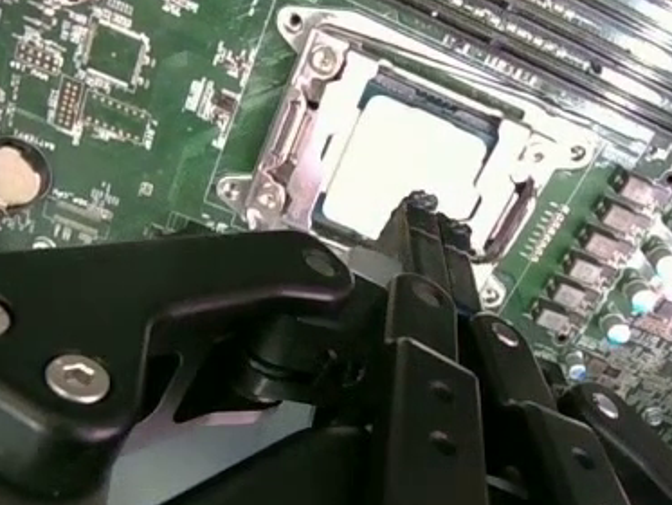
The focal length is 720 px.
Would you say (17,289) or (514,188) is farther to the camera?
(514,188)

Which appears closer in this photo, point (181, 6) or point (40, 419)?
point (40, 419)

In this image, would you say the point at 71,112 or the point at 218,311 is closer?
the point at 218,311

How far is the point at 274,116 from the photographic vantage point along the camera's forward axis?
21.9cm

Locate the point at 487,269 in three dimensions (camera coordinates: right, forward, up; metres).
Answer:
(0.050, 0.235, -0.006)

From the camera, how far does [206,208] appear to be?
0.779 ft

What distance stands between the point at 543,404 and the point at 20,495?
0.072 meters

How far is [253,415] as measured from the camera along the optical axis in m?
0.108

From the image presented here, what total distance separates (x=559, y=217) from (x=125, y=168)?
140 mm

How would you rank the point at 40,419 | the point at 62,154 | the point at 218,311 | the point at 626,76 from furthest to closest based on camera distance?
the point at 62,154 > the point at 626,76 > the point at 218,311 > the point at 40,419

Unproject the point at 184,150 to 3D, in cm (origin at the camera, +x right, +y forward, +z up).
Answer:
(-4.7, 22.9, 3.2)

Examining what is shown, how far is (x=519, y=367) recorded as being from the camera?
0.375 feet

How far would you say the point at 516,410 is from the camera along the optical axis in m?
0.099

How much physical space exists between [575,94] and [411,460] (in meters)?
0.164

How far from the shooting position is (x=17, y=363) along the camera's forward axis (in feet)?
0.229

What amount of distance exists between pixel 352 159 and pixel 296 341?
0.119m

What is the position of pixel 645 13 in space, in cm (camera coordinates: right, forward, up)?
(8.6, 19.9, 6.7)

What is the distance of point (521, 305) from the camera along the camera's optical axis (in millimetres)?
246

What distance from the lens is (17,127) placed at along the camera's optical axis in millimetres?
229

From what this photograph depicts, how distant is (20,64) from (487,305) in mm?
166

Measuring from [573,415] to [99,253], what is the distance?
7.6cm

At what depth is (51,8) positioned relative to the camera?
0.696 ft

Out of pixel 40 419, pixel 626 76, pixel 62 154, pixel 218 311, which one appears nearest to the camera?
pixel 40 419
